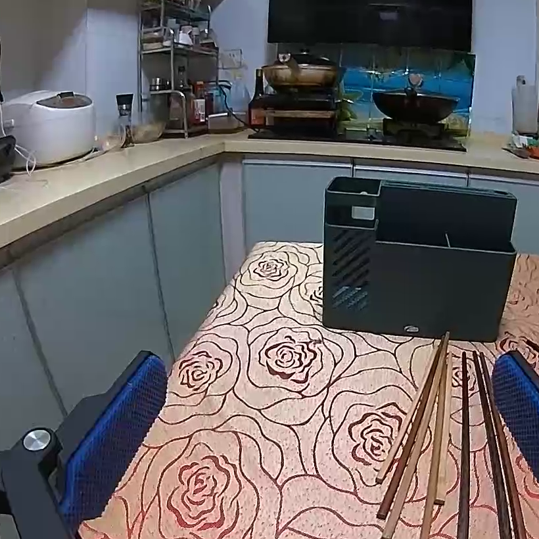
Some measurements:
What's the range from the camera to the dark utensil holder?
16.5 in
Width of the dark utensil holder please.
8.2 in
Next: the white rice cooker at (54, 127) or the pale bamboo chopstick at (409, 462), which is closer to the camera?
the pale bamboo chopstick
